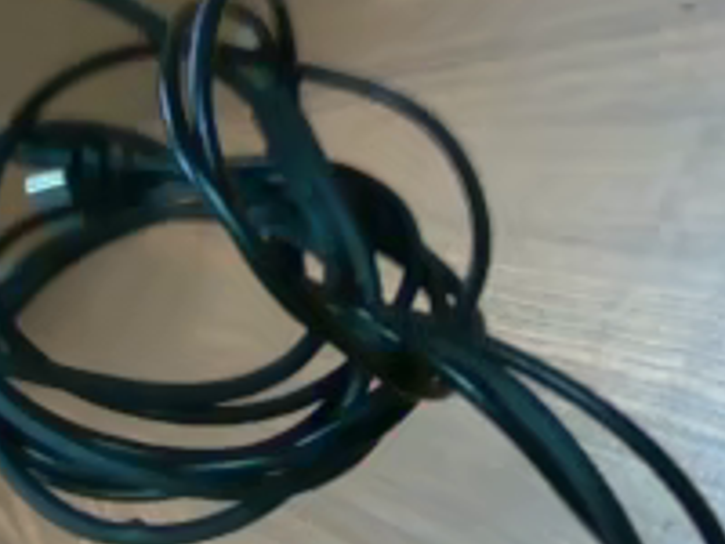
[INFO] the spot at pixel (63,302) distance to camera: 861 mm
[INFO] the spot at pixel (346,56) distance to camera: 688 mm
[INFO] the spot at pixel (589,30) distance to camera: 504 mm
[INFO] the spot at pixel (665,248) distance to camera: 403 mm
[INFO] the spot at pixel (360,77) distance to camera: 642 mm
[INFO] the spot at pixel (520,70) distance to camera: 532 mm
